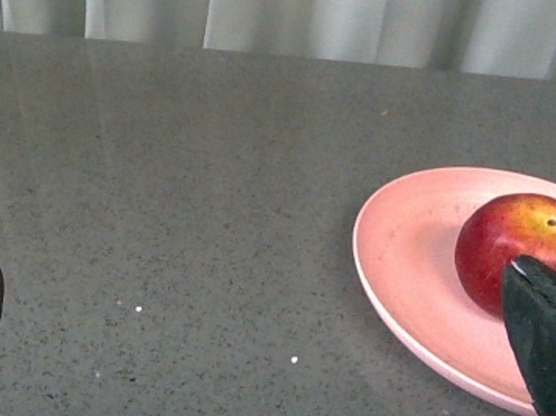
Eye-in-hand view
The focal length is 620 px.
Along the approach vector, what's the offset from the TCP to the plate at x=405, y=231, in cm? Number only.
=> 29.0
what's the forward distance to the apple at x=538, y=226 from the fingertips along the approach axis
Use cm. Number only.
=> 21.7
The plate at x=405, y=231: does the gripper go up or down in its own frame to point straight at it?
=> down
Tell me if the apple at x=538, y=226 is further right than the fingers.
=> Yes.
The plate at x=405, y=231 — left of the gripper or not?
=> No.
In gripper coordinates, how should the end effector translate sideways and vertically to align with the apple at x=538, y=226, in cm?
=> right 20.1, down 15.9
